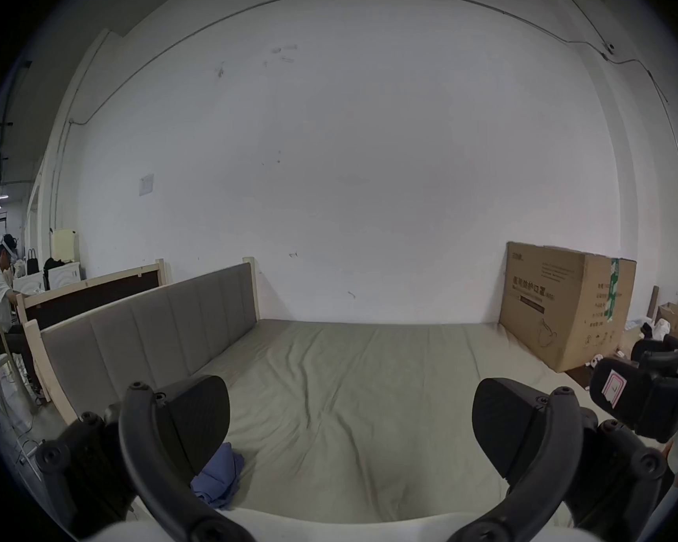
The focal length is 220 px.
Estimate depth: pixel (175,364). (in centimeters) 63 centimeters
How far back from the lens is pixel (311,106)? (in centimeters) 108 centimeters
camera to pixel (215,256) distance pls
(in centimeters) 132 centimeters
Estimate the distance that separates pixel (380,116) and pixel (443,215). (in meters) 0.66 meters
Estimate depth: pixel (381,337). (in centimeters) 106 centimeters
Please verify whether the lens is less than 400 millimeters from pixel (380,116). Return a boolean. false
